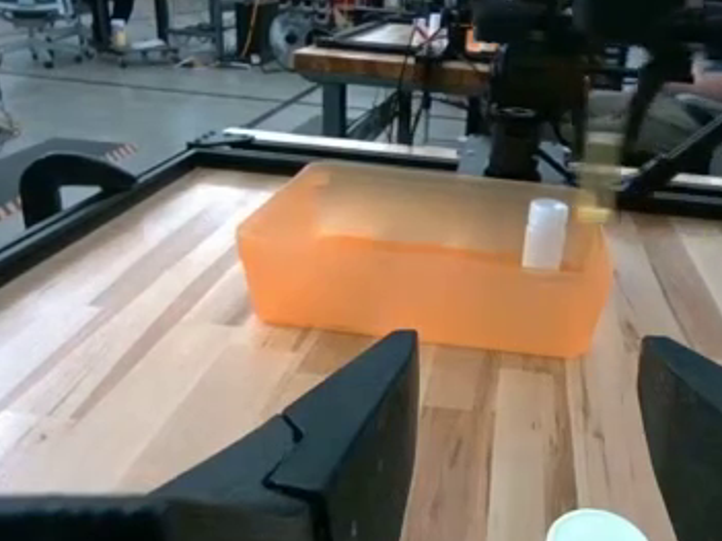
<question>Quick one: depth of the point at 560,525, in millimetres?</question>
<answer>222</answer>
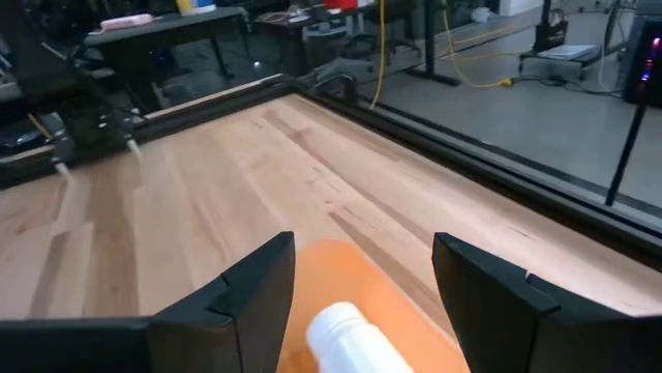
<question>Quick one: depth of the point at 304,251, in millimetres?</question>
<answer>284</answer>
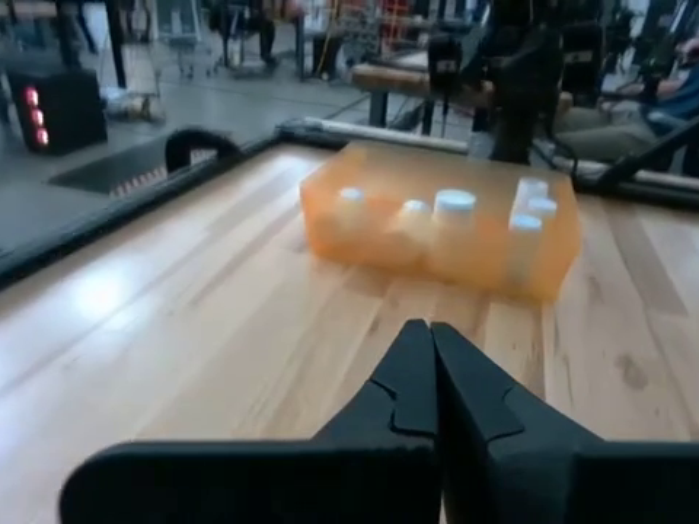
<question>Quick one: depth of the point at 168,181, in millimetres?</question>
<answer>565</answer>
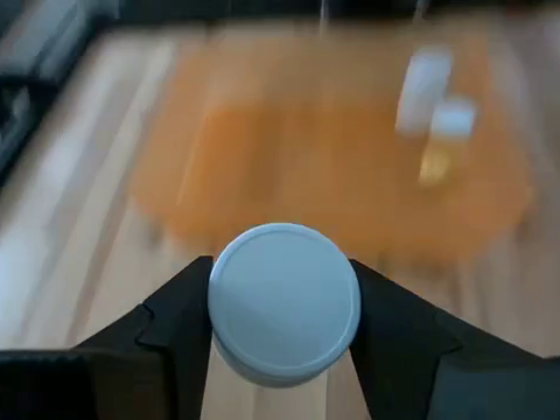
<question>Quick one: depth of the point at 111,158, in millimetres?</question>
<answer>368</answer>
